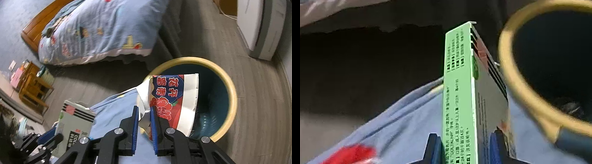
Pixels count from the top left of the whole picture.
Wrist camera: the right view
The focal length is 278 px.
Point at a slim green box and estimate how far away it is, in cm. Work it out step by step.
Location: (463, 137)
Endpoints: (442, 147), (509, 147)
Size in the image = 509 − 442 = 67 px
Physical size ≈ 2.8 cm
Distance = focal length × physical size ÷ size in the image = 278 × 2.8 ÷ 67 = 11.6 cm
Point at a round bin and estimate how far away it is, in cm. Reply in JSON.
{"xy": [584, 83], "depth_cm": 51.6}
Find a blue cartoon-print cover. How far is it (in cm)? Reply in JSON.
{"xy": [386, 137], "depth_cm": 29.8}
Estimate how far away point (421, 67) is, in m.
0.685
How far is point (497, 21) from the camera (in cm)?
56.3
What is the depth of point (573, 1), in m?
0.429
